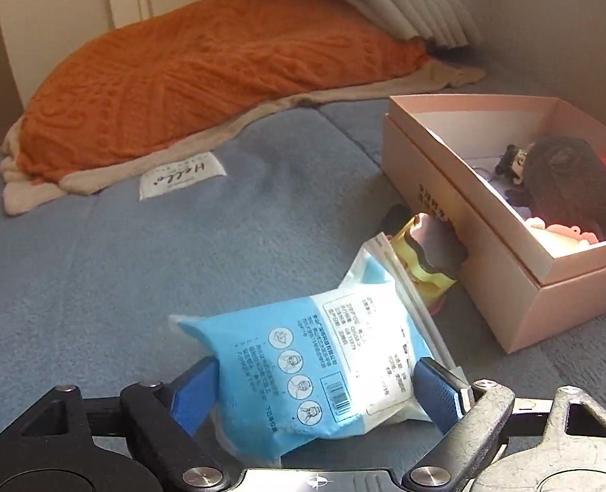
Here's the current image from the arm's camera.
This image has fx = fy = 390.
Give me the depth of the spot at (256, 278).
I'd estimate 24.5 centimetres.
Camera-wise, the spot at (376, 3) or the spot at (172, 239), which is closer?
The spot at (172, 239) is in front.
How far away does the spot at (432, 398) sit from the point where this was shot?
Around 11.9 centimetres.
Need depth of the spot at (46, 67) from the camera.
Looks like 56.5 centimetres.
What is the distance between the camera and the spot at (211, 473)?
6.0 centimetres from the camera.
